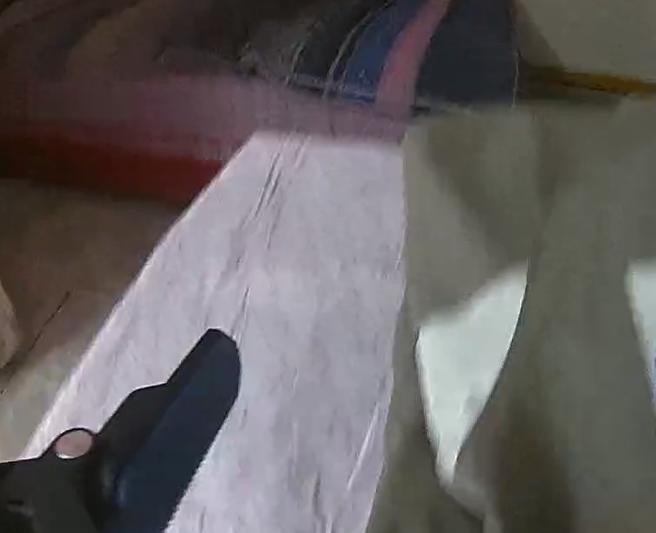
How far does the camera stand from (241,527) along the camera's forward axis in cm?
23.4

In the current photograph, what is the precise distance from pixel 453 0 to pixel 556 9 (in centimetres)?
86.4

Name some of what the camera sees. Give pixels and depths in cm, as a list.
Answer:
- striped blanket (376, 41): 125.5 cm
- pink flowered table cover (272, 327): 33.1 cm

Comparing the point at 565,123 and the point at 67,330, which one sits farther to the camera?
the point at 67,330

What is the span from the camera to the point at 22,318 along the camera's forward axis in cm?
127.1

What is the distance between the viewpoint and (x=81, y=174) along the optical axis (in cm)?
162.1

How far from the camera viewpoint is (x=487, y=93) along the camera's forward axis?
1140mm

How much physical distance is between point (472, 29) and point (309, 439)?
1.38 m

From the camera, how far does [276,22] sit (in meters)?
1.37

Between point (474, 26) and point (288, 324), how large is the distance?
4.432 feet

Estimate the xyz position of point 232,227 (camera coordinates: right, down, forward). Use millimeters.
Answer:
(-74, -28, 407)

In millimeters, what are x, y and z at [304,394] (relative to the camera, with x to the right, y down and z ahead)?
(-15, 71, 292)

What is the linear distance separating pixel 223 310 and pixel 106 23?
154.6 cm

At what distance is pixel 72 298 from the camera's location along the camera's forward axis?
1330mm

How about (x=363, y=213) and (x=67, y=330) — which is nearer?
(x=363, y=213)

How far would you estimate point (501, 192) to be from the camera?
0.893ft

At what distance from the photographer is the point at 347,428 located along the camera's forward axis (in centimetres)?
27.4

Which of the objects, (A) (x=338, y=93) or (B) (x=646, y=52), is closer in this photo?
(A) (x=338, y=93)
